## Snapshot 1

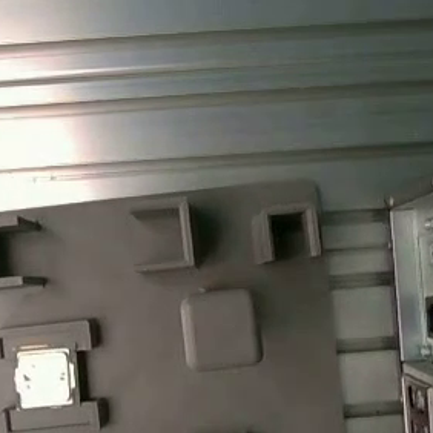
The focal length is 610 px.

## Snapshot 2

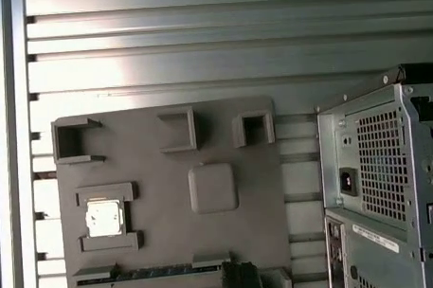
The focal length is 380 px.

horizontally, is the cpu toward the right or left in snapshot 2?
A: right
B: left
B
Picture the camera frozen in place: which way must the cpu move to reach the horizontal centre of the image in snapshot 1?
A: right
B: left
A
